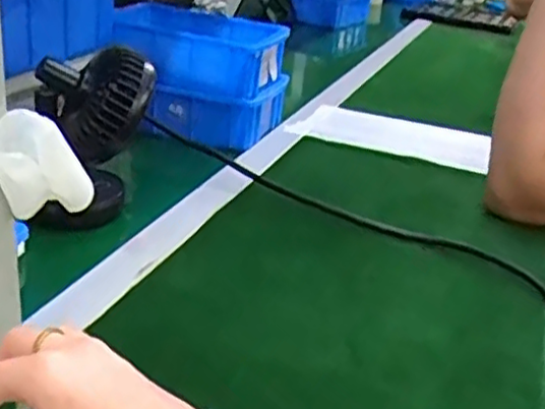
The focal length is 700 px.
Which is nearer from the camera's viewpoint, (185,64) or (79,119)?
(79,119)

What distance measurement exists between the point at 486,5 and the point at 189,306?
1.878 m

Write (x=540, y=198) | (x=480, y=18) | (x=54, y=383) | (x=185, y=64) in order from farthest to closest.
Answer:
(x=480, y=18)
(x=540, y=198)
(x=185, y=64)
(x=54, y=383)

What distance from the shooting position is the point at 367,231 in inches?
24.95

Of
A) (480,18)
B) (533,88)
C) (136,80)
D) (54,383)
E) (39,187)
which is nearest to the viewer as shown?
(54,383)

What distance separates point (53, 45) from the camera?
71.0cm

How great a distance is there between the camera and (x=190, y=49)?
0.784 meters

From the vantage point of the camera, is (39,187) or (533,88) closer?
(39,187)

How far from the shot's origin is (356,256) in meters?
0.583

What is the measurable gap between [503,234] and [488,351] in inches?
7.01

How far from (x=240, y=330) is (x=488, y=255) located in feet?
0.819

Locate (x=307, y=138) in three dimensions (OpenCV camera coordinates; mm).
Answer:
(44, -83, 882)

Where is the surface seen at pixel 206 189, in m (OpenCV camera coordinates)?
(-0.066, -0.015, 0.708)

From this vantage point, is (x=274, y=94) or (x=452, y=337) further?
(x=274, y=94)

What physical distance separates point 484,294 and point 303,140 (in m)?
0.393

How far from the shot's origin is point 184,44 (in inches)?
30.90

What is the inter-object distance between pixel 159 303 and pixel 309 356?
12.1 centimetres

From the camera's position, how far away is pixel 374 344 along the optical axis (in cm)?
48.5

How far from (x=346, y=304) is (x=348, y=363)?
0.235 ft

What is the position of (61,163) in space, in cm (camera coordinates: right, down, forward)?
(-10.8, -2.1, 36.5)

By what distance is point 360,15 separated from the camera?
156.0 cm

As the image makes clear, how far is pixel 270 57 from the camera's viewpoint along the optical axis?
834mm

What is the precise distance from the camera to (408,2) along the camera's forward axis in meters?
2.056
